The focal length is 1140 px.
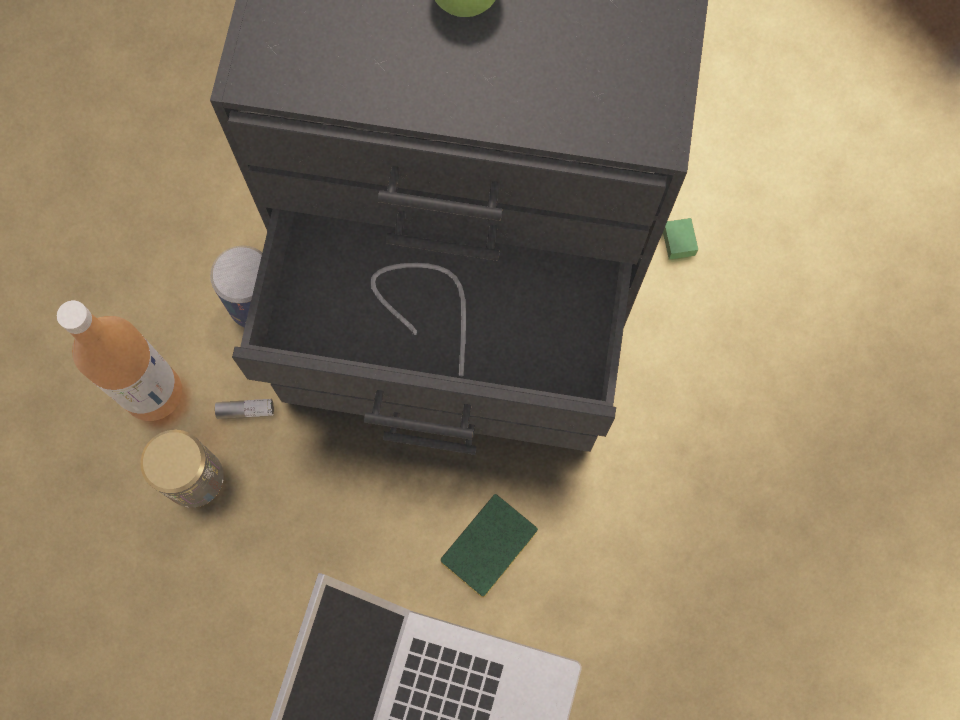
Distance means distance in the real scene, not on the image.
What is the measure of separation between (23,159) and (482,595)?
84.4 cm

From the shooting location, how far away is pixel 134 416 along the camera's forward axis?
1423mm

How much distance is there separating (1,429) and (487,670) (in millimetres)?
672

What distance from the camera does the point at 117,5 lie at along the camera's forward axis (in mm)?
1598

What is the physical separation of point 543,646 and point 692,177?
0.65 meters

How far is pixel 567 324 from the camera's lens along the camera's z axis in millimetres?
1247

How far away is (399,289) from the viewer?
125.7 cm

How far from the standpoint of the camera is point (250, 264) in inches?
53.96

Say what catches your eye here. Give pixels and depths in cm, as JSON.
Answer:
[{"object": "can", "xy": [182, 468], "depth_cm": 129.9}, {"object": "bottle", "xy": [121, 362], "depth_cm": 123.9}]

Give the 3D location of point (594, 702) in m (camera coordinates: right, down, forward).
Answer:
(0.134, 0.401, 1.334)

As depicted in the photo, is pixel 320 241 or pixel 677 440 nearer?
pixel 320 241

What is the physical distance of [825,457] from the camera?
4.658ft

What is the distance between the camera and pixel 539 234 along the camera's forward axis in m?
1.13

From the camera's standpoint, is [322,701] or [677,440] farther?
[677,440]

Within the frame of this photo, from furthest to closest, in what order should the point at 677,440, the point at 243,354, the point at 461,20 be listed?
the point at 677,440, the point at 243,354, the point at 461,20

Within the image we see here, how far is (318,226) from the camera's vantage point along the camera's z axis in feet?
4.19

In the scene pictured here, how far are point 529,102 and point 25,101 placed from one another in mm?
874

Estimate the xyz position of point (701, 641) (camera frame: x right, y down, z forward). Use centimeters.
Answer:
(26.3, 33.5, 135.5)
